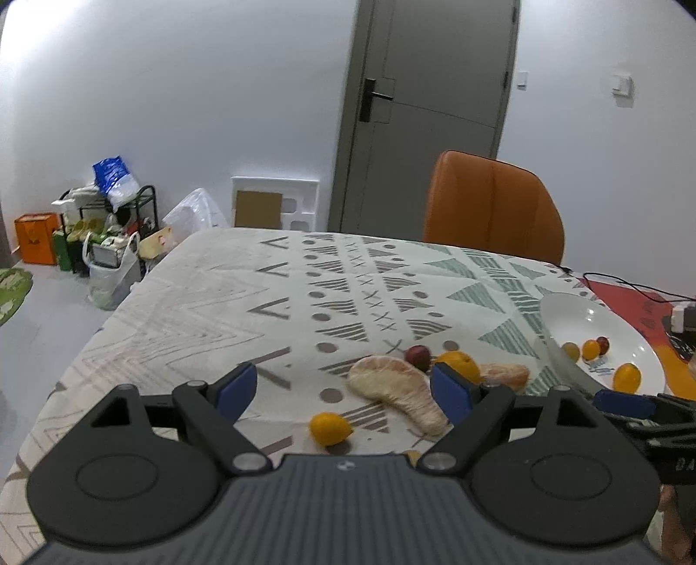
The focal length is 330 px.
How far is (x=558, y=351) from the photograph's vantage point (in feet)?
0.895

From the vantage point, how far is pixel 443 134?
1.537m

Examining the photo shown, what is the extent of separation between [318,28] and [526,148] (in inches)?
47.01

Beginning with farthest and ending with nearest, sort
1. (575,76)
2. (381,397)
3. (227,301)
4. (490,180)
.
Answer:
(575,76) → (490,180) → (227,301) → (381,397)

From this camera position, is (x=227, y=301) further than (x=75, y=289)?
No

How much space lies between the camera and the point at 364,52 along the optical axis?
50.66 inches

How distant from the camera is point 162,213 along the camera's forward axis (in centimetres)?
160.4

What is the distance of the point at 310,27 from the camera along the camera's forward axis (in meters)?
1.194

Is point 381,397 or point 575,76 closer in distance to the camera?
point 381,397

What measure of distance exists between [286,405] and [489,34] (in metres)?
1.980

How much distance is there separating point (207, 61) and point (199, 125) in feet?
1.163

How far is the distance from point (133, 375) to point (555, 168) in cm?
155.8

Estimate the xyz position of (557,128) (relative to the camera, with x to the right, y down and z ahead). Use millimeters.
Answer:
(946, -720, 1079)

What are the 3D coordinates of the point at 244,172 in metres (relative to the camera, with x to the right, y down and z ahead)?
(-0.529, -0.617, 1.563)

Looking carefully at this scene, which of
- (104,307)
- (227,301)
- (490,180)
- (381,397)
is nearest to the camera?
(381,397)

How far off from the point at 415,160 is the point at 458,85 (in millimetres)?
501

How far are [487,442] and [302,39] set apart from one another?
1737 mm

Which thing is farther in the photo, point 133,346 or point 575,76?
point 575,76

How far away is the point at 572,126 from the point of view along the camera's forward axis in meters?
0.982

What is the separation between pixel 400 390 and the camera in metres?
0.241

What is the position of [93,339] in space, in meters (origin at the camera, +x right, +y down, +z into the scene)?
(-0.243, 0.048, 0.240)

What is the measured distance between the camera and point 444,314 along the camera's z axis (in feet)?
1.184

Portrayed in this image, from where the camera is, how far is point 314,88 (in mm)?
1375
